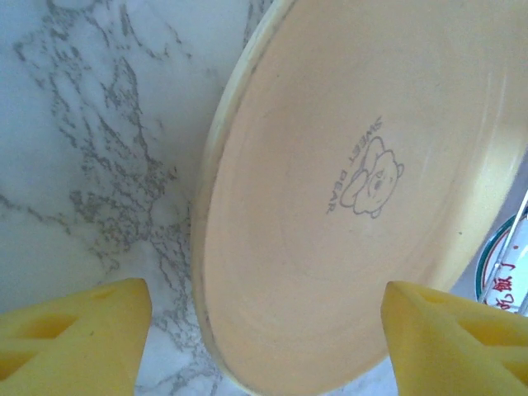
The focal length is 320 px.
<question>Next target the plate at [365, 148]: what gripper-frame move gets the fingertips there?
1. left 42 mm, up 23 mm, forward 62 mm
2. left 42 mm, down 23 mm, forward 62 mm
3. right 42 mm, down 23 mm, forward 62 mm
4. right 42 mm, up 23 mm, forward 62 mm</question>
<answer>4</answer>
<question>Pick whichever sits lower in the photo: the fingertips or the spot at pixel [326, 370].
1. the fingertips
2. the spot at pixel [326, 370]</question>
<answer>2</answer>
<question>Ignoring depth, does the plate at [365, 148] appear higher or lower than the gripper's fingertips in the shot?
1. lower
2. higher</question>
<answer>2</answer>
